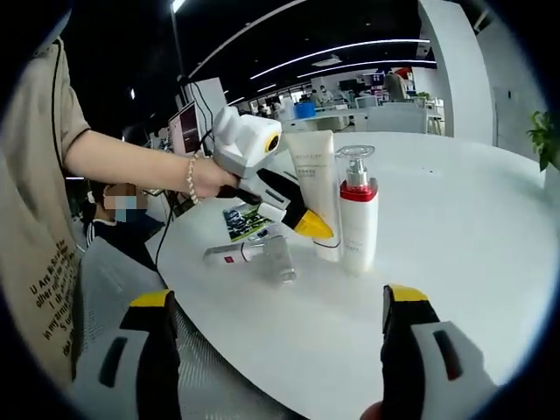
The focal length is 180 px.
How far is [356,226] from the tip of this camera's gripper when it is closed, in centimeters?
10.2

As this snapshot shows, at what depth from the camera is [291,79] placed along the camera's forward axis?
4.437m

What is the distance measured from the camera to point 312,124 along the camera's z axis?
8.722 feet

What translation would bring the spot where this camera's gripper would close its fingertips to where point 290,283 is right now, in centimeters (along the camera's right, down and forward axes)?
(0.5, 5.2, 12.2)

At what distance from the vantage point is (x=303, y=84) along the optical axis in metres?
4.489

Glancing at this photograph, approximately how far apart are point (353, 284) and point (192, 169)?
26.1cm

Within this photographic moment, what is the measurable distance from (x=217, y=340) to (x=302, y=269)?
0.163 meters

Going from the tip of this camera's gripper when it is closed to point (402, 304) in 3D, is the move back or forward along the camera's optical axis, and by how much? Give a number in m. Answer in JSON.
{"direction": "back", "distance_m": 0.061}

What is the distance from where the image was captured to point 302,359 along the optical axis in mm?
149

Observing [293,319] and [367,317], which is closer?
[367,317]

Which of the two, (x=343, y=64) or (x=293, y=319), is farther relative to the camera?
(x=343, y=64)

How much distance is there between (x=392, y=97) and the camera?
2758mm

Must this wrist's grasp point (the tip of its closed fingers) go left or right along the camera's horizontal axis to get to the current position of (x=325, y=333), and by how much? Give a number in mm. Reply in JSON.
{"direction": "right", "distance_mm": 41}

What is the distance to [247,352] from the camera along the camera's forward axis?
0.169 metres

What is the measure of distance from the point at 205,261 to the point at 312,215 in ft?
0.806

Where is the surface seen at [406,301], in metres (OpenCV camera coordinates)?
(0.065, 0.047, 0.068)

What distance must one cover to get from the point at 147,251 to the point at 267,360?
1.569ft

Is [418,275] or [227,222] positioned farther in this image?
[227,222]

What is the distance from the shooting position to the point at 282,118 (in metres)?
2.868

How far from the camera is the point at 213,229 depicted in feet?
1.457

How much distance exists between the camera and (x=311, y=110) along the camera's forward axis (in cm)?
260.7

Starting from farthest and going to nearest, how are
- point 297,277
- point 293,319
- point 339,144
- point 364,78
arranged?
point 364,78
point 339,144
point 297,277
point 293,319

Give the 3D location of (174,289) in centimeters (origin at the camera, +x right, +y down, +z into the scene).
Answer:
(-19.9, 15.3, 28.8)

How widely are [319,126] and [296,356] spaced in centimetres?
319.4

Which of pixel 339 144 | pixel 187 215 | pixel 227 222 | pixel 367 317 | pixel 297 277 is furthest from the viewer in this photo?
pixel 339 144

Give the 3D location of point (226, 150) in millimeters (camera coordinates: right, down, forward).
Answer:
(-60, -67, 199)

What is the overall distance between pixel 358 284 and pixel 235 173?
0.697 feet
